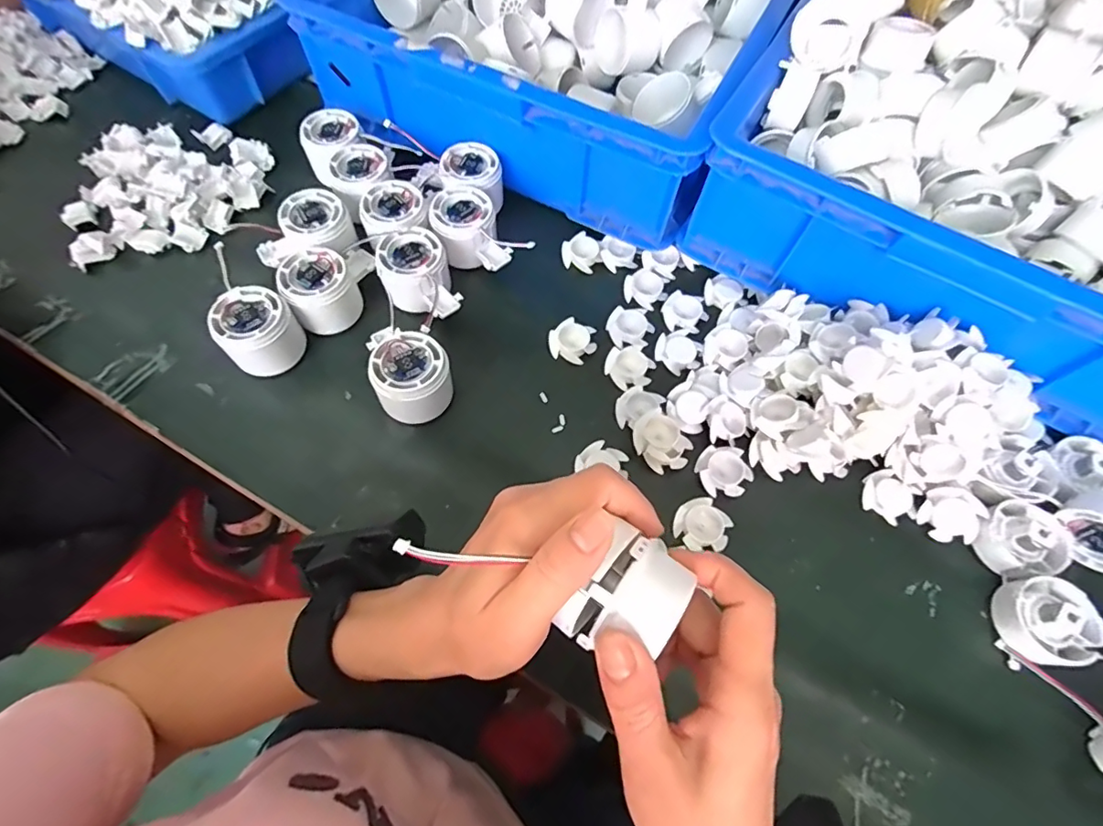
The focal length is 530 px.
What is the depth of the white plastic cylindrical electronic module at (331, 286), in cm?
45.0
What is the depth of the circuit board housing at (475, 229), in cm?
48.2
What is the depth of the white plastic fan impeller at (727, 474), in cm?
41.0
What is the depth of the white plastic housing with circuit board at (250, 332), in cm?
42.9
